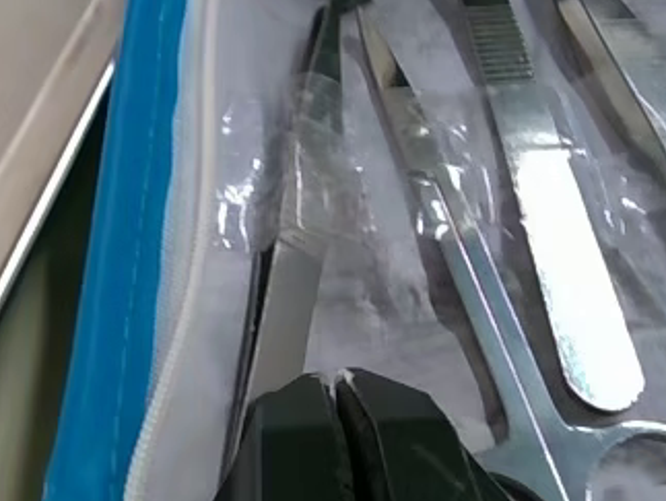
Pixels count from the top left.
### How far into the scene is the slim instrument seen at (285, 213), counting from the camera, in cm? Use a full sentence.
In this image, the depth of the slim instrument seen at (285, 213) is roughly 12 cm.

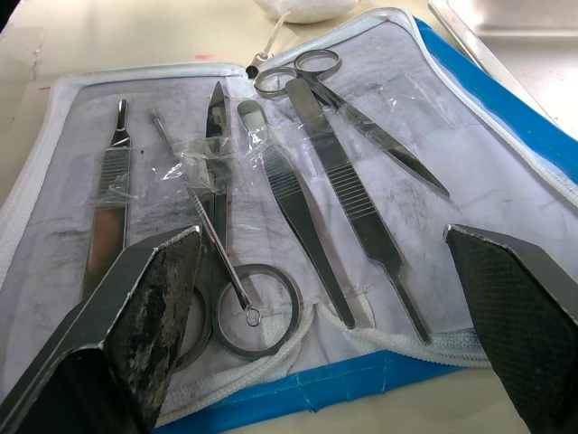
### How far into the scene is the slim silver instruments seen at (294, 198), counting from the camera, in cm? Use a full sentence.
In this image, the depth of the slim silver instruments seen at (294, 198) is roughly 12 cm.

